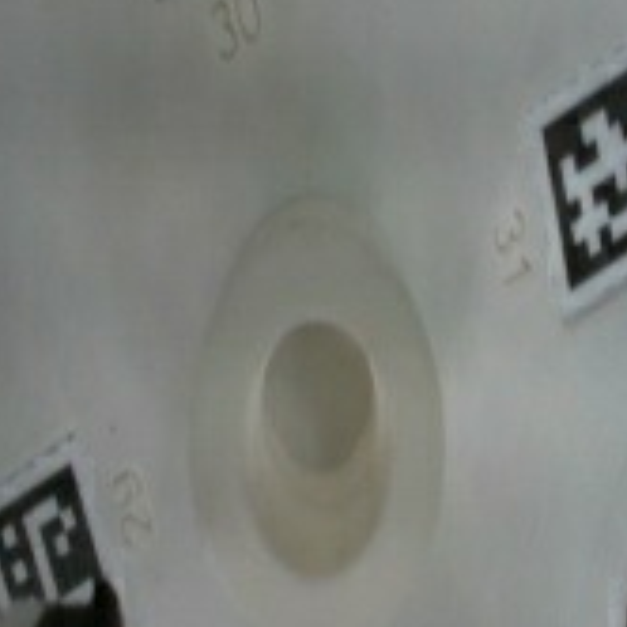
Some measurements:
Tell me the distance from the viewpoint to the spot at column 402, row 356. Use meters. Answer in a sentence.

I'd estimate 0.103 m.

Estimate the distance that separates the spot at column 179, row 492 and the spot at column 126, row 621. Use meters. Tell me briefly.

Roughly 0.021 m in a straight line.

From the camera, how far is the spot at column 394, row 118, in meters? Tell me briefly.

Maybe 0.125 m.

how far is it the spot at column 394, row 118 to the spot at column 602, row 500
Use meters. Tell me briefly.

Estimated: 0.068 m.

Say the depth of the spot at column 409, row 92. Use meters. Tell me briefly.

0.124 m from the camera.

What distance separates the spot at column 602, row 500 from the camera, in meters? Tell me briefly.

0.133 m, roughly.

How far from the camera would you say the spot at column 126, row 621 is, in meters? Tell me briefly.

Depth: 0.138 m.

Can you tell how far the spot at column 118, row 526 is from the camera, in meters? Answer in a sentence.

The camera is 0.136 m from the spot at column 118, row 526.

